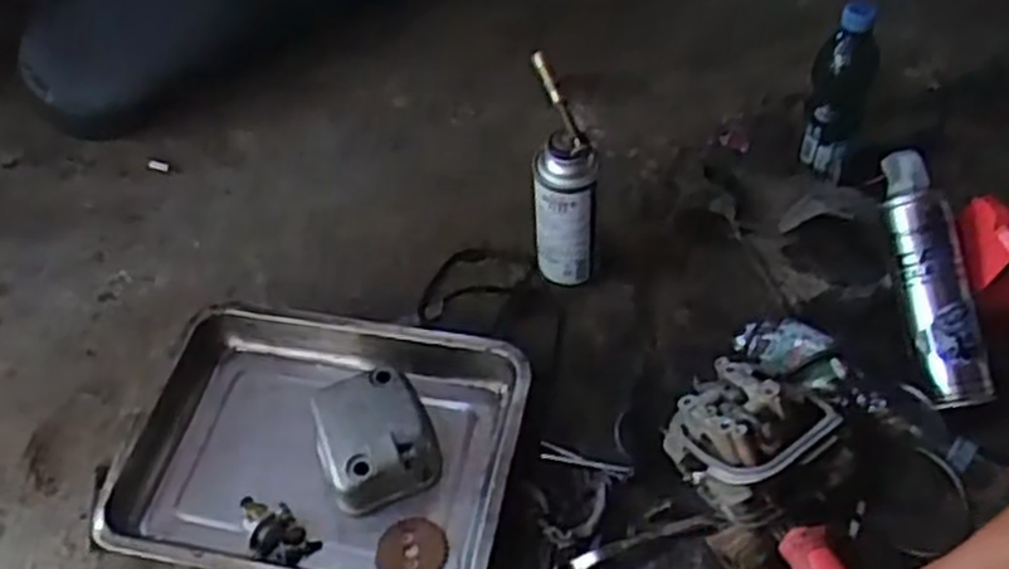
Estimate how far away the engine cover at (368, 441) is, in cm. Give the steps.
Opposite edges: (349, 376), (400, 499)
Actual size ≈ 12.1 cm
Apparent size = √((400 - 349)² + (499 - 376)²) = 133 px
Focal length ≈ 910 px
Distance = focal length × actual size / apparent size = 910 × 12.1 / 133 = 82.8 cm
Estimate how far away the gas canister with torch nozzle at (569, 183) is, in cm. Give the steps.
Opposite edges: (540, 50), (543, 276)
Actual size ≈ 22.3 cm
Apparent size = √((543 - 540)² + (276 - 50)²) = 226 px
Distance = focal length × actual size / apparent size = 910 × 22.3 / 226 = 89.8 cm
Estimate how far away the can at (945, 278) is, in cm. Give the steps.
Opposite edges: (901, 150), (962, 407)
Actual size ≈ 24.4 cm
Apparent size = √((962 - 901)² + (407 - 150)²) = 264 px
Distance = focal length × actual size / apparent size = 910 × 24.4 / 264 = 84.1 cm
